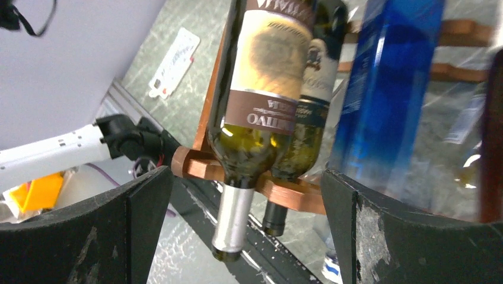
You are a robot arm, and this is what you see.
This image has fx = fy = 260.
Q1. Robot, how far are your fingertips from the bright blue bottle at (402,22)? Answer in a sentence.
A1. The bright blue bottle sits 216 mm from the gripper's fingertips.

